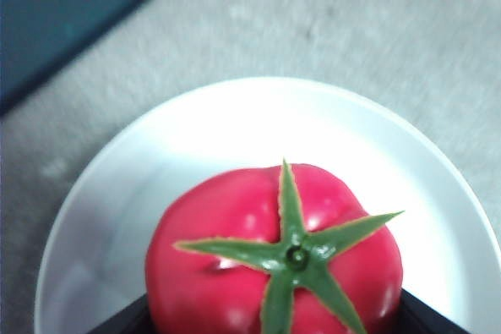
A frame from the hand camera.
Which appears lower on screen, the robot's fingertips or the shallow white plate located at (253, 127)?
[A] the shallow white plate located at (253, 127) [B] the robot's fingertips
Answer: B
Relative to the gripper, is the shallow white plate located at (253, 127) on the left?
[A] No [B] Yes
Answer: B
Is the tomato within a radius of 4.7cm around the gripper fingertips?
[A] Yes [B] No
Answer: A
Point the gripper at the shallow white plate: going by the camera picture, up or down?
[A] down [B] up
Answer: B
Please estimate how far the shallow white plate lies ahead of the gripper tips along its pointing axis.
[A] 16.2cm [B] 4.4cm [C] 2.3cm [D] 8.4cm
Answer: D
